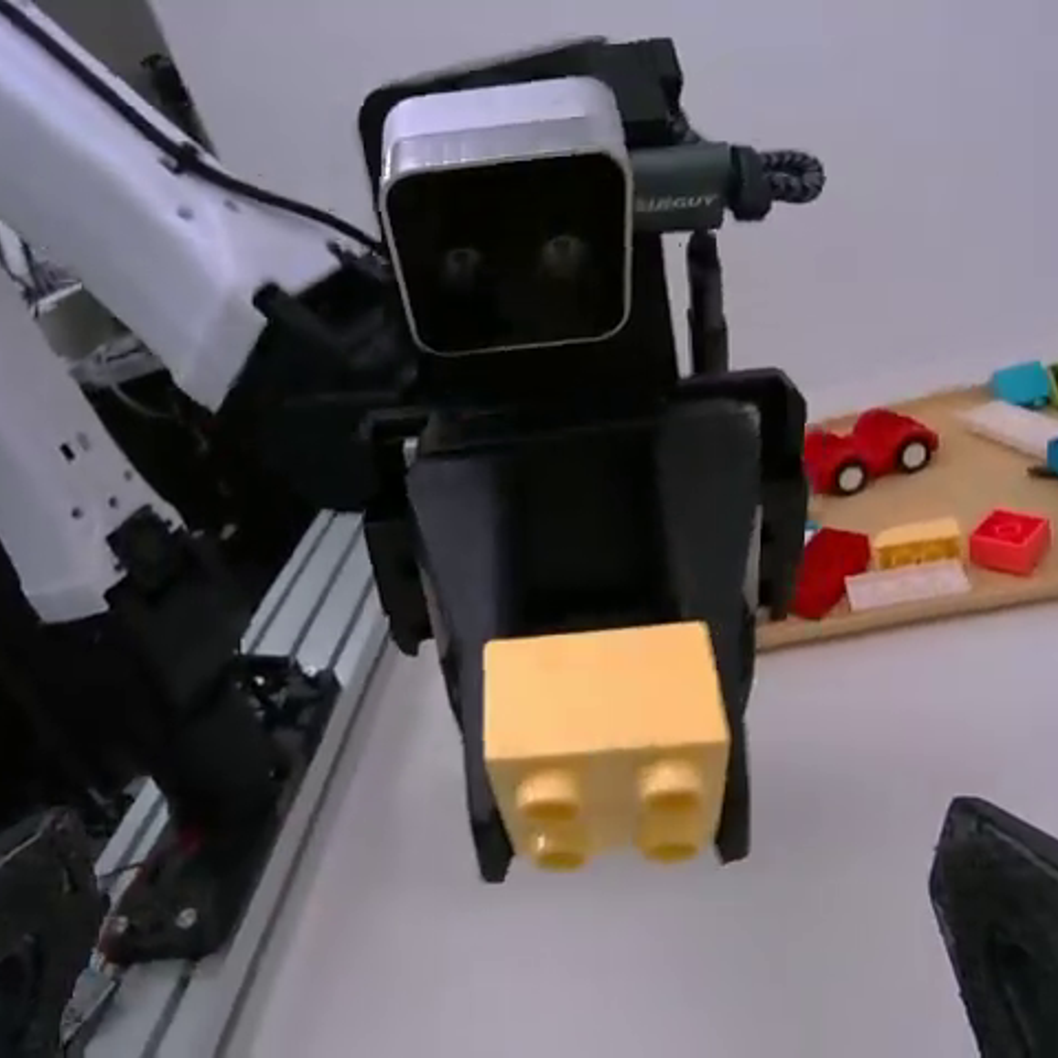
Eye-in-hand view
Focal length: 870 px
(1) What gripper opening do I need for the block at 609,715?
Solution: Approximately 0.031 m.
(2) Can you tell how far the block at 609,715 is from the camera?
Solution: Approximately 0.114 m.
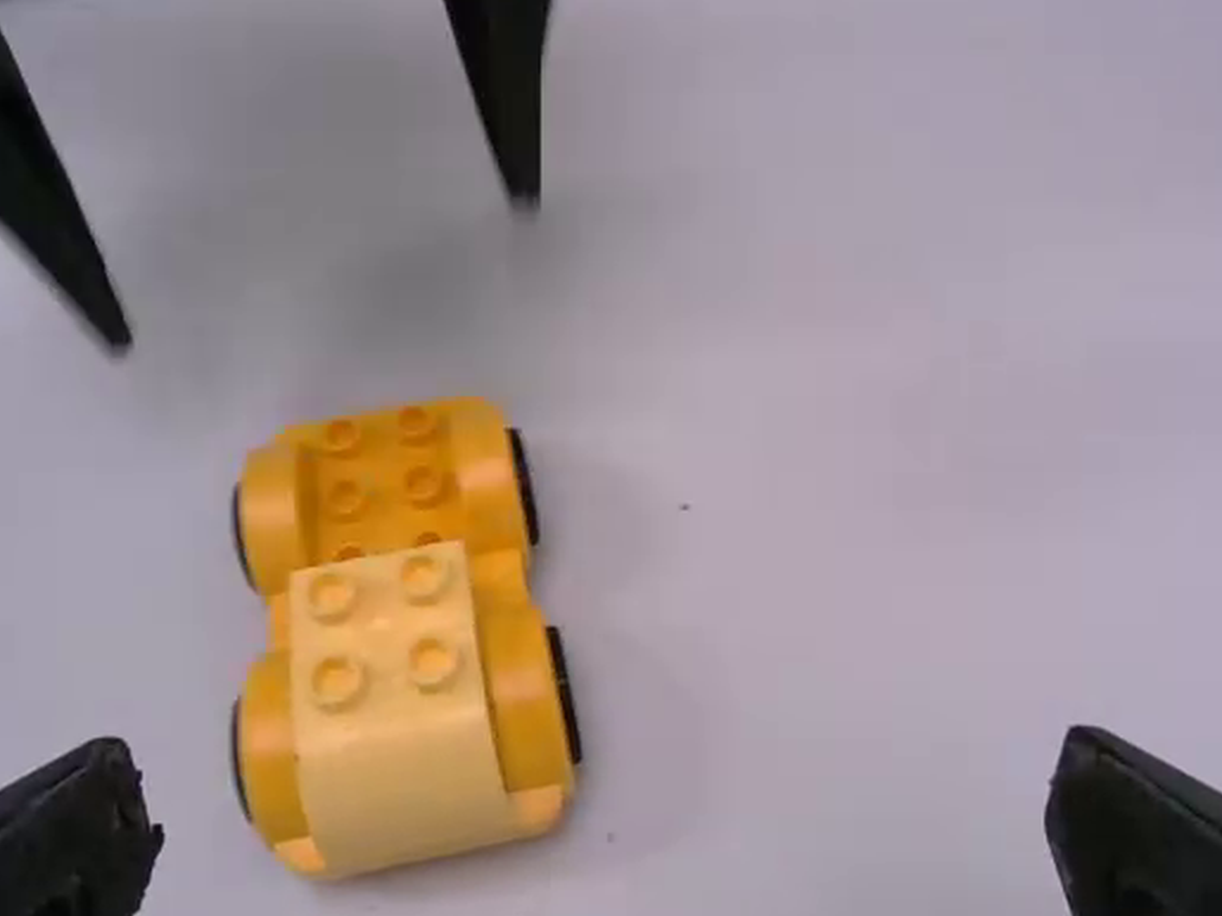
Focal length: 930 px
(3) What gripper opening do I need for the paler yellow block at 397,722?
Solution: Approximately 0.052 m.
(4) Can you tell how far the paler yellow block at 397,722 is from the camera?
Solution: Approximately 0.151 m.
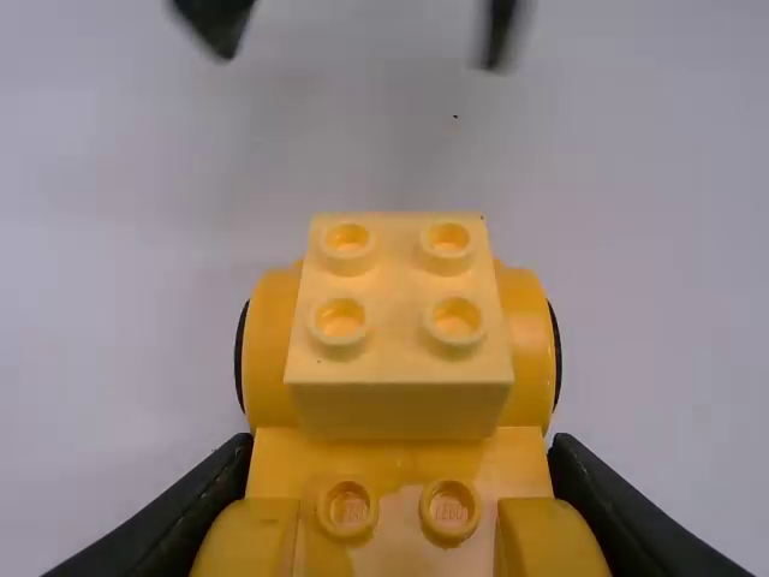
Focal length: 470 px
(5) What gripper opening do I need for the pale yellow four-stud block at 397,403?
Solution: Approximately 0.032 m.
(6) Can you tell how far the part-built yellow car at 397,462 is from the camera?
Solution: Approximately 0.079 m.
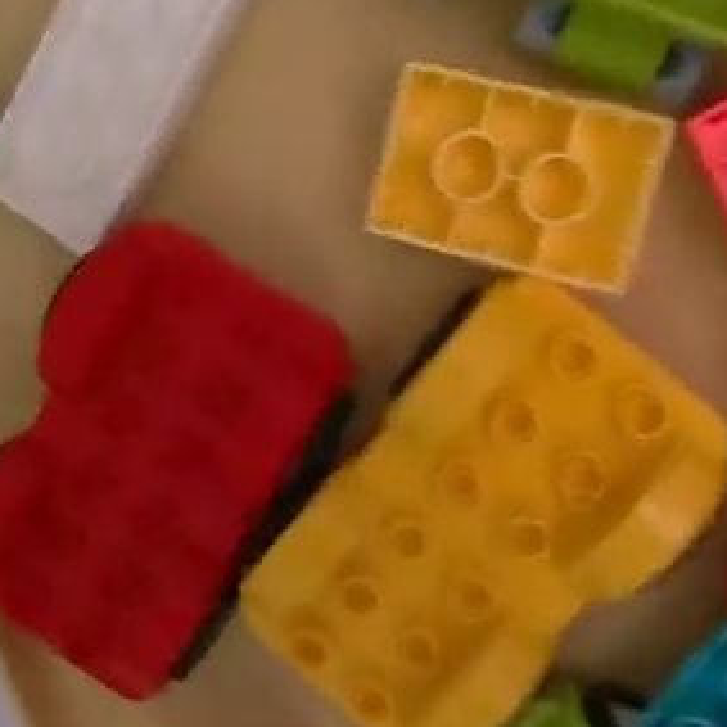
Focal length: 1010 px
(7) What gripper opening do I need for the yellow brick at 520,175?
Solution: Approximately 0.033 m.
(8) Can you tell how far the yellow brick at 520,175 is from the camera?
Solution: Approximately 0.182 m.
